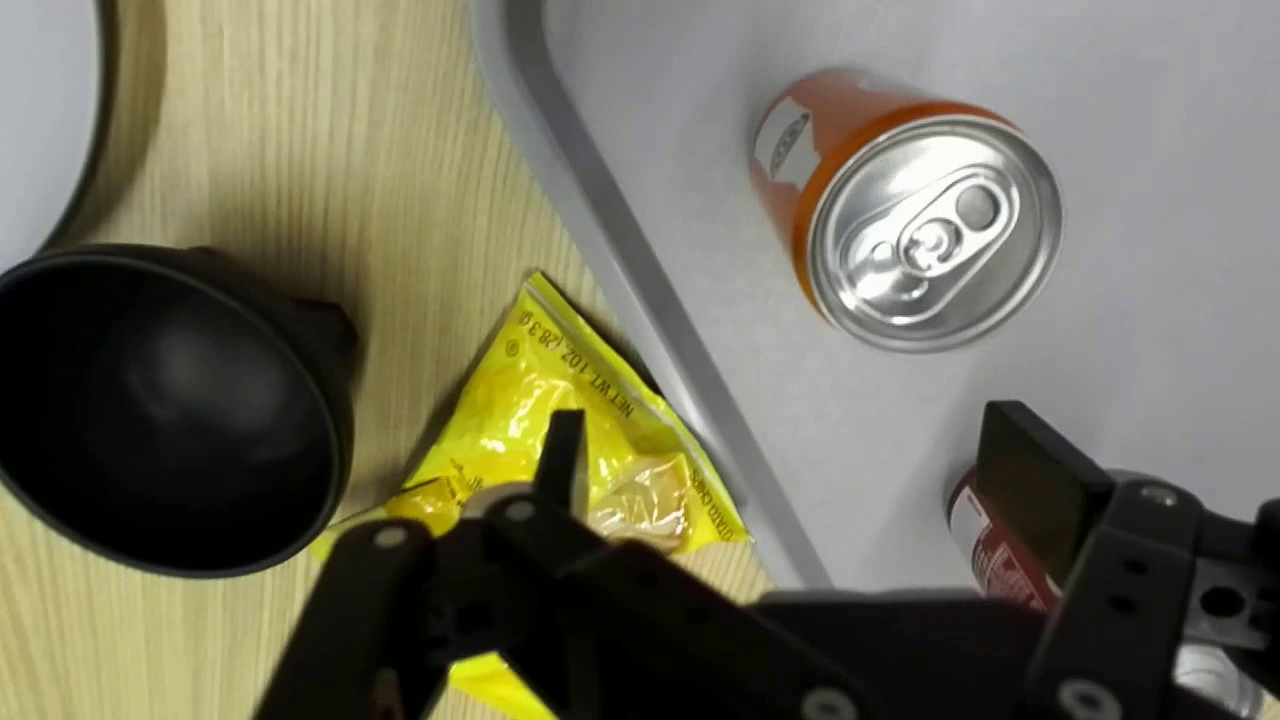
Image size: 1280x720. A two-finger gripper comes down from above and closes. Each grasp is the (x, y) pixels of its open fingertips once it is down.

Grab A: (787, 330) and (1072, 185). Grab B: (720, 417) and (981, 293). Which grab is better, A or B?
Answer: A

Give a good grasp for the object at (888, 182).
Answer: [[786, 319], [1015, 78]]

